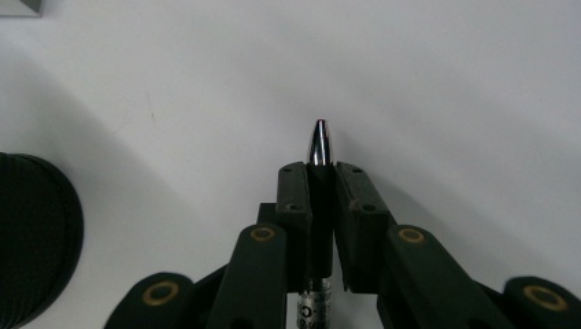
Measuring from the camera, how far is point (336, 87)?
140 millimetres

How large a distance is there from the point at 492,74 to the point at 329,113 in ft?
0.247

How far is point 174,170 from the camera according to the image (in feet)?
0.463

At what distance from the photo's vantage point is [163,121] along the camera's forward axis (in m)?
0.146

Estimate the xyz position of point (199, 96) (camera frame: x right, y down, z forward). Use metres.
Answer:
(-0.045, -0.033, 0.146)

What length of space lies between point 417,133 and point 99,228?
0.154m

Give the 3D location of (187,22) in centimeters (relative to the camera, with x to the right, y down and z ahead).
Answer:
(-5.4, -7.4, 15.5)

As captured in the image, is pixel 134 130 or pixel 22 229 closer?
pixel 22 229

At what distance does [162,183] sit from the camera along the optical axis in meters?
0.141

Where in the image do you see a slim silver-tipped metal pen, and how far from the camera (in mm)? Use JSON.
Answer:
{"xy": [319, 147], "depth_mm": 91}

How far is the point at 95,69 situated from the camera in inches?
6.12

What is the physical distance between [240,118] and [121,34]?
0.083m

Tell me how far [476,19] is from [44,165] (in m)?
0.219

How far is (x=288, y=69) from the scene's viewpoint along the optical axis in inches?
5.67

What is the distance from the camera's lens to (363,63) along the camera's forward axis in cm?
14.1

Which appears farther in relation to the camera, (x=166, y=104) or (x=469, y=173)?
(x=166, y=104)

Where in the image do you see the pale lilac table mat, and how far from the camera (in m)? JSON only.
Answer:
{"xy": [444, 82], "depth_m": 0.135}

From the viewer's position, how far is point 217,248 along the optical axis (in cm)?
13.3
